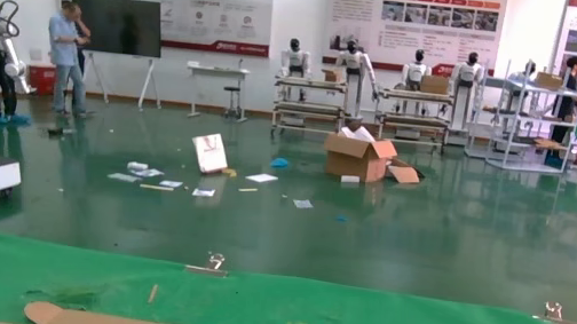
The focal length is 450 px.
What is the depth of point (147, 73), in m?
5.97
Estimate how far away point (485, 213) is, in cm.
387.3
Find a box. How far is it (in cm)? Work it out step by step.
Position in the image: (350, 157)
Edge pixels: (327, 154), (387, 162)
Size in the image = √((387 - 327)² + (162 - 154)²) = 61 px
Actual size ≈ 56.6 cm
Distance = focal length × actual size / size in the image = 450 × 56.6 / 61 = 417.5 cm
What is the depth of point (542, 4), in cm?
497.4
